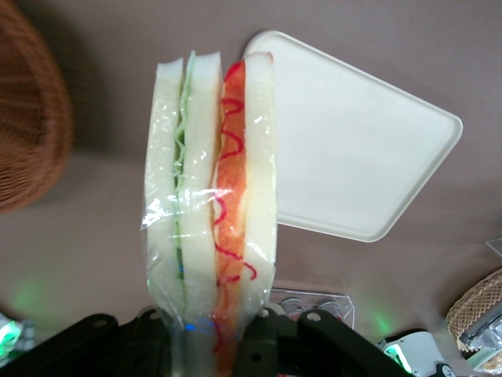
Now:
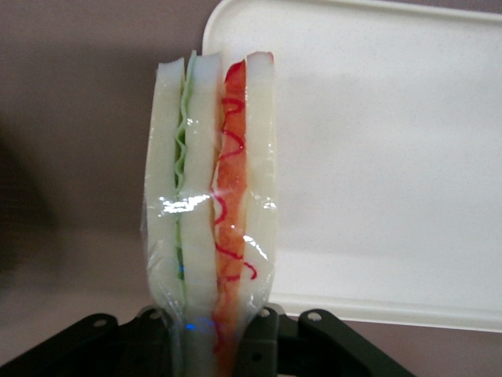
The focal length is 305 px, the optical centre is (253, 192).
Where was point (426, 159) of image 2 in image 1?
[334, 136]
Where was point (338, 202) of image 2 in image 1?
[289, 150]
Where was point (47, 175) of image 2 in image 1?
[122, 98]
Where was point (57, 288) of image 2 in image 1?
[91, 180]
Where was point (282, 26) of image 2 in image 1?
[287, 53]
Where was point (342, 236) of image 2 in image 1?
[286, 171]
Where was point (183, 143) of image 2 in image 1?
moved
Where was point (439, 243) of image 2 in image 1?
[331, 184]
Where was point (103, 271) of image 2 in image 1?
[132, 172]
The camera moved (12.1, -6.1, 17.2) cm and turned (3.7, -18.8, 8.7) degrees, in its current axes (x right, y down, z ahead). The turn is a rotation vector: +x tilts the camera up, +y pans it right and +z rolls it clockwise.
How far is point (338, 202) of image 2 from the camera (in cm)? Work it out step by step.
Match in image 1: (289, 150)
Lens distortion: small
With the camera's turn undone = (289, 150) rotated by (-3.7, 18.8, -8.7) degrees = (391, 153)
Shift in x = 391 - 338 = 53 px
Pixels from centre = 391 - 253 = 138 px
Depth = (focal length × move right - pixels from centre × move ahead) / shift = (305 × 12.1 - 138 × 17.2) / 53 = (3690.5 - 2373.6) / 53 = 1316.9 / 53 = 24.8 cm
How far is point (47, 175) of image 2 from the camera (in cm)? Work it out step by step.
Match in image 1: (122, 98)
Lens distortion: small
With the camera's turn undone = (122, 98) rotated by (-3.7, 18.8, -8.7) degrees = (220, 138)
Shift in x = 220 - 47 = 173 px
Pixels from centre = 220 - 253 = -33 px
Depth = (focal length × move right - pixels from centre × move ahead) / shift = (305 × 12.1 - (-33) × 17.2) / 173 = (3690.5 - (-567.6)) / 173 = 4258.1 / 173 = 24.6 cm
